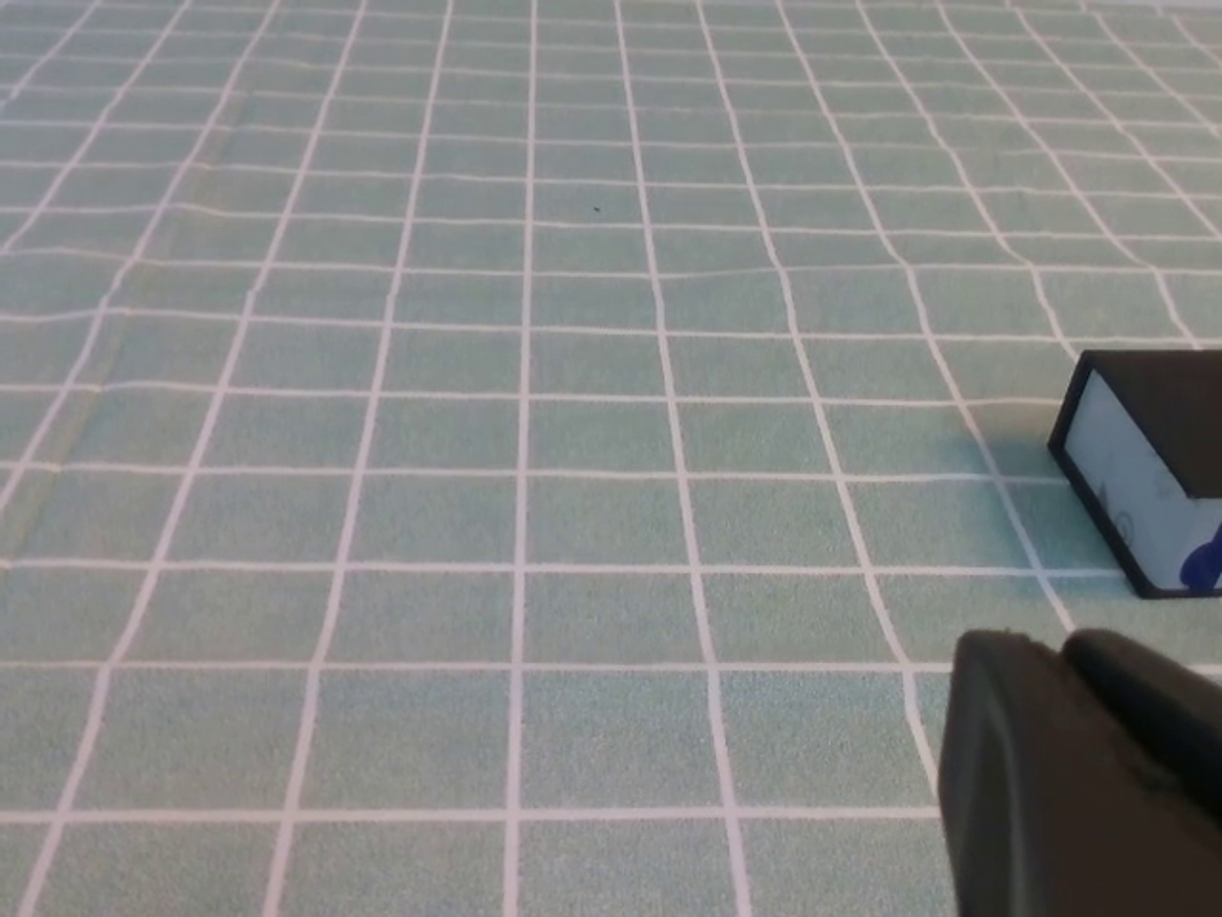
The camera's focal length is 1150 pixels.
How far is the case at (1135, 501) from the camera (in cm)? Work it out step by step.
Real span ~ 7.1 cm
Edge pixels: (1135, 350), (1135, 587)
Apparent span = 587 - 350 = 237 px
Depth = focal length * real span / apparent span = 1150 * 7.1 / 237 = 34.5 cm
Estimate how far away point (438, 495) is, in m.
0.34
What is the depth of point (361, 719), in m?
0.27
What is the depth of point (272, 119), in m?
0.54
